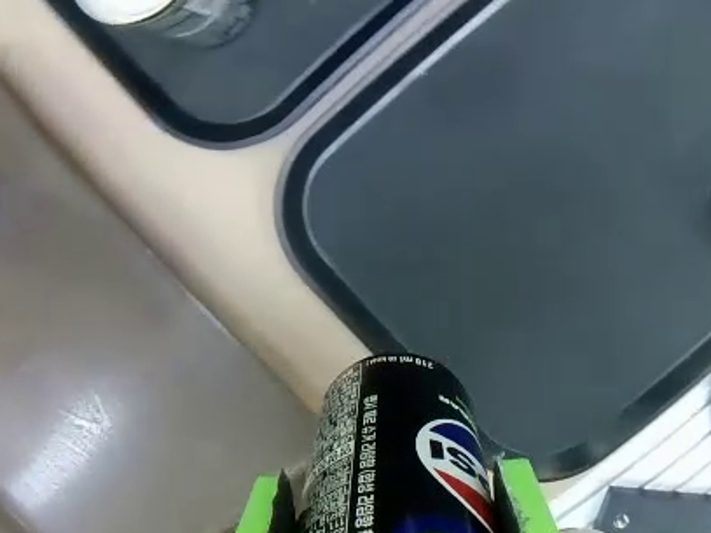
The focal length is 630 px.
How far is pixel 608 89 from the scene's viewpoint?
327mm

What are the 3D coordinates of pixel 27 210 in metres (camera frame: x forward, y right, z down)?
(0.365, -0.208, -0.038)

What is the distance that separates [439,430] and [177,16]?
0.20 meters

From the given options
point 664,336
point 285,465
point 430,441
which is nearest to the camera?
point 430,441

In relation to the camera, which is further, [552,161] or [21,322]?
[21,322]

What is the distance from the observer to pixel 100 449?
1.324 ft

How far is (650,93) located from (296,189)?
0.689 ft

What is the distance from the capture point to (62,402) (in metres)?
0.40

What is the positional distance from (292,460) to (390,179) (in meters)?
0.19

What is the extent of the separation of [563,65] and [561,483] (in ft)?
0.85

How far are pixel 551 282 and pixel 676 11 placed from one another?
0.583ft

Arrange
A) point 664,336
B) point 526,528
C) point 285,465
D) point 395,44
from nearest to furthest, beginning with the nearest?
point 526,528 < point 395,44 < point 664,336 < point 285,465

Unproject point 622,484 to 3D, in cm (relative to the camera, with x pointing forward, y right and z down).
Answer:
(55.8, 26.3, 21.1)

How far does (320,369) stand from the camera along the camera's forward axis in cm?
38.1

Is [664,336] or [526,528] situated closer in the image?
[526,528]

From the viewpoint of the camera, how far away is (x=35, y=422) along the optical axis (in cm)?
40.3

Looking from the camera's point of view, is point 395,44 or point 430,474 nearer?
point 430,474

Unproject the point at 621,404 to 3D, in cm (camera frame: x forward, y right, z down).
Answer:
(37.2, 16.9, 8.6)

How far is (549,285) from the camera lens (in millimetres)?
357

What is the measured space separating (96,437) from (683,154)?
418mm

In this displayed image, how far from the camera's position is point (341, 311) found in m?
0.37

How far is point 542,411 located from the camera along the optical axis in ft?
1.24

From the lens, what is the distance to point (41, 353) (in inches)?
15.30
